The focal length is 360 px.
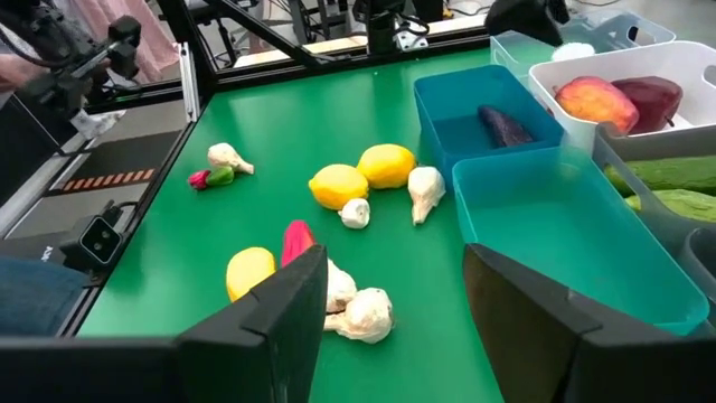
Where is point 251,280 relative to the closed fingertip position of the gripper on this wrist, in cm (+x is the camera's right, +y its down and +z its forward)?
(-10.6, 5.1, 21.5)

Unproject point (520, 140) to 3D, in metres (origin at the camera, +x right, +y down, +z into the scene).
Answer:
(0.191, -0.072, 0.422)

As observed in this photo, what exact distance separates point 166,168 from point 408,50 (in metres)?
0.491

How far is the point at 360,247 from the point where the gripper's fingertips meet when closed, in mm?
278

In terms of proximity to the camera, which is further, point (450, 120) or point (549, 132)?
point (450, 120)

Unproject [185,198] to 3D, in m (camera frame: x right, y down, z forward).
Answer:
(-0.239, -0.005, 0.501)

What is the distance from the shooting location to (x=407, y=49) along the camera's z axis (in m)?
0.712

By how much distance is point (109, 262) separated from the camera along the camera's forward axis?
16.34 inches

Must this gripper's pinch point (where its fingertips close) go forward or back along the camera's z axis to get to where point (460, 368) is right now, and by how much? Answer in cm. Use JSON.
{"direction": "forward", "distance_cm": 17.2}

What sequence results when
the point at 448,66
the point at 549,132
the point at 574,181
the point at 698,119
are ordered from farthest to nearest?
the point at 448,66, the point at 698,119, the point at 549,132, the point at 574,181

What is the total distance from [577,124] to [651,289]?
0.163 m

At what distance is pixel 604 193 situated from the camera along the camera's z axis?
31.7 cm

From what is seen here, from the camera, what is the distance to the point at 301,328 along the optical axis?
7.7 centimetres

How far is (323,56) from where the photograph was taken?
29.51 inches

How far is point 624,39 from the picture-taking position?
0.551 metres

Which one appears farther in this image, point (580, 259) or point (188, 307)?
point (188, 307)

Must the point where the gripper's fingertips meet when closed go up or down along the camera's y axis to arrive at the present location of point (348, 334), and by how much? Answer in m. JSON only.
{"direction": "down", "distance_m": 0.090}

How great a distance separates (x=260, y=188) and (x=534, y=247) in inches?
13.37

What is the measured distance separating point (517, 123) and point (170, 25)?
2.085 ft

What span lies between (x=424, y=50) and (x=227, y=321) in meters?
0.740

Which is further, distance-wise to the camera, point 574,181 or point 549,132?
point 549,132

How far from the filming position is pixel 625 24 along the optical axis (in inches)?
21.54

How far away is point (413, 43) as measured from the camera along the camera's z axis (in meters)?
0.722

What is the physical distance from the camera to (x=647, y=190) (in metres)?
0.282

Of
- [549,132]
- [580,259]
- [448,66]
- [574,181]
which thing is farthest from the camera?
[448,66]

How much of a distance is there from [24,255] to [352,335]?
84.8 cm

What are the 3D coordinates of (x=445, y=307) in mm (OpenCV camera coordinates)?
(78, 93, 320)
